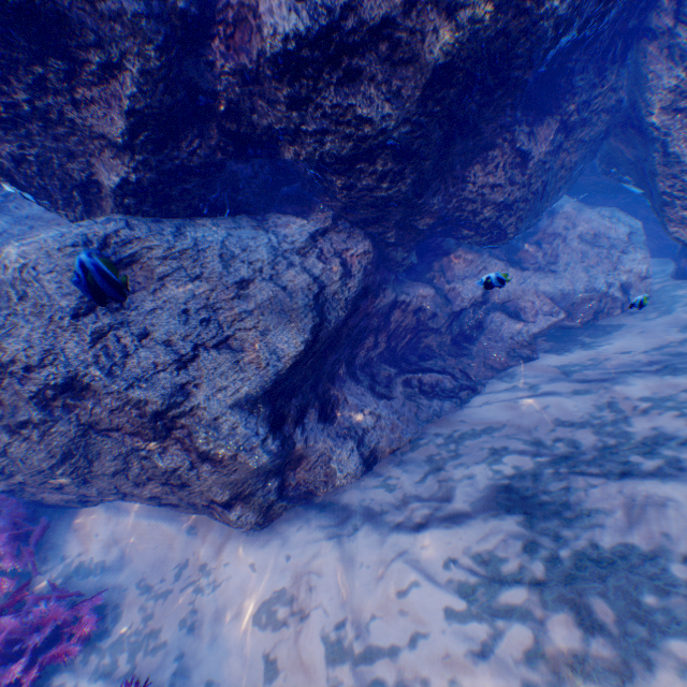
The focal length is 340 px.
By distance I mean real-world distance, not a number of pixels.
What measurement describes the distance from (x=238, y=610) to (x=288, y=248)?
157 inches

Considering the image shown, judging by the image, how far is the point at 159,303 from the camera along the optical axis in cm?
356

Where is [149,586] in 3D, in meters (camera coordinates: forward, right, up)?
(4.20, -2.37, -2.97)

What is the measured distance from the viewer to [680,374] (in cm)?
391

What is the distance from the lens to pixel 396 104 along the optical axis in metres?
3.12

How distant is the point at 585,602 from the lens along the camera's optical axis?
2.21 meters

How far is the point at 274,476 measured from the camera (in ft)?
13.8

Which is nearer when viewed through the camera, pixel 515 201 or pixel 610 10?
pixel 610 10

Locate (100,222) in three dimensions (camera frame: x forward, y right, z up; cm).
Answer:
(342, -242, 120)

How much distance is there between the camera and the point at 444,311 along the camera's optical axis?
20.9ft

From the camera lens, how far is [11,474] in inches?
157

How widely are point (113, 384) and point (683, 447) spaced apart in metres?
5.29

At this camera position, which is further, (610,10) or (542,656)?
(610,10)

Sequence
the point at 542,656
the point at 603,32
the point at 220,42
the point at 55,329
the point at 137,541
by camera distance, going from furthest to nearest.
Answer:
the point at 137,541, the point at 603,32, the point at 55,329, the point at 220,42, the point at 542,656

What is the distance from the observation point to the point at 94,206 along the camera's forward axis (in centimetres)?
365

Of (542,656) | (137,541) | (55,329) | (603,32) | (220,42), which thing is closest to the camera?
(542,656)

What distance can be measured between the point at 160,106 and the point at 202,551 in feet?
16.0

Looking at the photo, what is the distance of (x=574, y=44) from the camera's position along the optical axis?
145 inches

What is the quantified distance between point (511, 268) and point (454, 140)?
3.47 meters

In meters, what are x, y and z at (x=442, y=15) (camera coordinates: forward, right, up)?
(2.73, 0.79, 2.61)

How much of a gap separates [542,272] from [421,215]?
132 inches

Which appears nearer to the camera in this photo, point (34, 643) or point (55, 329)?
point (55, 329)

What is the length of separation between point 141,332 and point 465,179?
4.31 m
